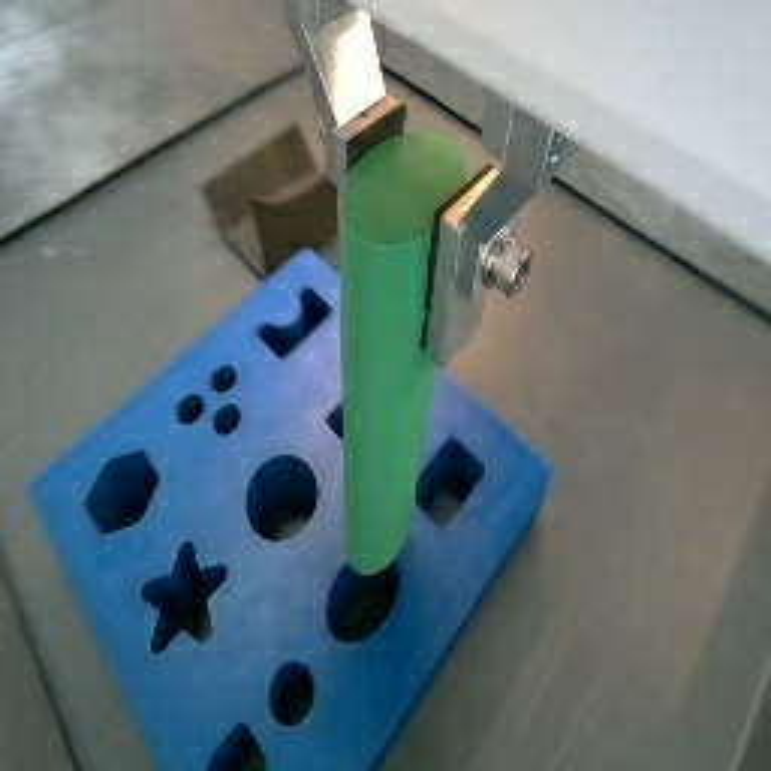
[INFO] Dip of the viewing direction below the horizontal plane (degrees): 52
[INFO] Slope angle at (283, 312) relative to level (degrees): 1
